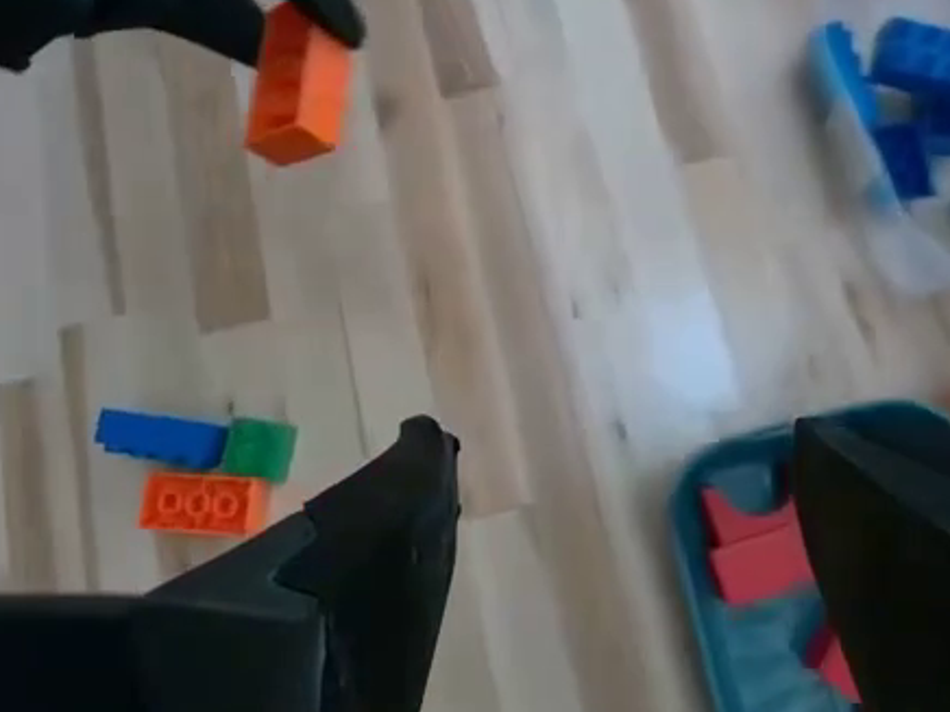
Going left to right through the image, is the small blue studded brick near <933, 59> the first of the orange block near <299, 101> and the small blue studded brick near <933, 59> you would count?
No.
If the camera fired its flash, would the orange block near <299, 101> catch less of that light than the green block near <262, 440>?
No.
In a right-to-left scan of the image, is the small blue studded brick near <933, 59> met before or after the midpoint?
Before.
To approach the orange block near <299, 101> from its side facing toward the gripper, should you come in from the right or left, in the camera's view?
Right.
At a constant speed, which of the small blue studded brick near <933, 59> or the orange block near <299, 101> would the camera reach later if heading straight for it?
The small blue studded brick.
If the photo were rotated 90 degrees clockwise, which would be further right: the green block near <262, 440> or the small blue studded brick near <933, 59>?
The small blue studded brick.
